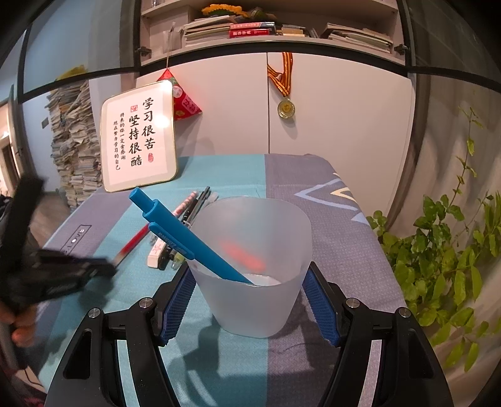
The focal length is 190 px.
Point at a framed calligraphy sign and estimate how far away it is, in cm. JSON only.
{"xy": [139, 141], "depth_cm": 35.3}
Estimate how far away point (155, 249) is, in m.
0.21
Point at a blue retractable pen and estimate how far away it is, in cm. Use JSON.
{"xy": [175, 233], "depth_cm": 8.1}
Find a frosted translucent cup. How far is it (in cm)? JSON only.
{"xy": [255, 266], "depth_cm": 16.8}
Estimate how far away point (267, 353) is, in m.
0.12
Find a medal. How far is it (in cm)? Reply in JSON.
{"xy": [286, 108], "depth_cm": 53.3}
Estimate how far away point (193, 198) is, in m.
0.31
